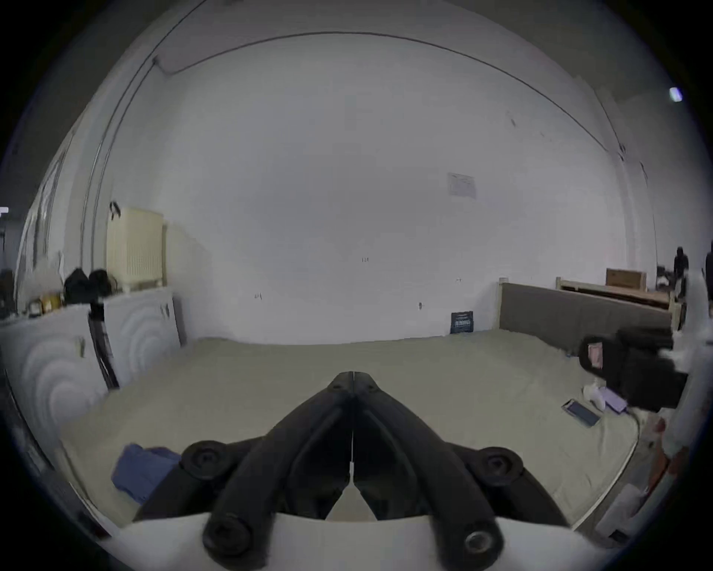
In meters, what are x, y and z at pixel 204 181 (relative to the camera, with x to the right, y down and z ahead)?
(-1.016, -0.696, 1.049)

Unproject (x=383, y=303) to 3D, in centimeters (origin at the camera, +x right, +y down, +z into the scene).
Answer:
(15.4, 10.0, 122.6)

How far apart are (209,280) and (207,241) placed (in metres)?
0.247

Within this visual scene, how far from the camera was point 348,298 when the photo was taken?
120.5 cm

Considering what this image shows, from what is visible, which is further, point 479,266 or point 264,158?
point 479,266

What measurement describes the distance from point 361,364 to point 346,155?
1.163 meters

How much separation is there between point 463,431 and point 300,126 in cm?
167.7

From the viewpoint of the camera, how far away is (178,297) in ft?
3.640

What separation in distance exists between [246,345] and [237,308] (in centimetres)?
24.0

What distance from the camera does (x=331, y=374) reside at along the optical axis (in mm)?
785

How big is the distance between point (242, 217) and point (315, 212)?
0.450 meters

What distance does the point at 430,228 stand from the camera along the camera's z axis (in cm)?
121.2

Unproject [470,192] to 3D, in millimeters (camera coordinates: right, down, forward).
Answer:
(774, -638, 1212)

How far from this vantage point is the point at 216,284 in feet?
3.710

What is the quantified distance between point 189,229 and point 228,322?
675 mm

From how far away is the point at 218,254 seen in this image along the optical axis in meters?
1.115

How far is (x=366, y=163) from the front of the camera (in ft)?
3.732

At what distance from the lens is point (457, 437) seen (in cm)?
40.7

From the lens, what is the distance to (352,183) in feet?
3.757
